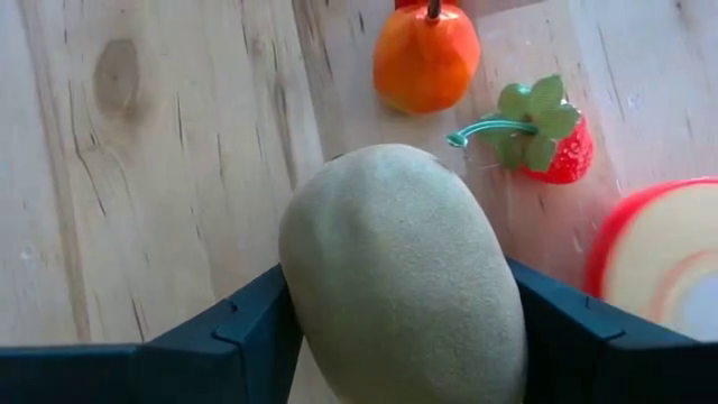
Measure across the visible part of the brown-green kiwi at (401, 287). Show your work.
True size ≈ 4.6 cm
Opposite edges: (299, 319), (503, 257)
Apparent size = sqrt((503 - 299)^2 + (319 - 257)^2) = 213 px
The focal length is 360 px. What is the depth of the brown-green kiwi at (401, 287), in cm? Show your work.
Depth = focal length * true size / apparent size = 360 * 4.6 / 213 = 7.8 cm
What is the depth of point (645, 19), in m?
0.114
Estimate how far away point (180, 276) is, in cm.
11.7
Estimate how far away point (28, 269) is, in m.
0.121
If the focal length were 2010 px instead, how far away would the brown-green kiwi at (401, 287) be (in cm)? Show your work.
Depth = focal length * true size / apparent size = 2010 * 4.6 / 213 = 43.4 cm
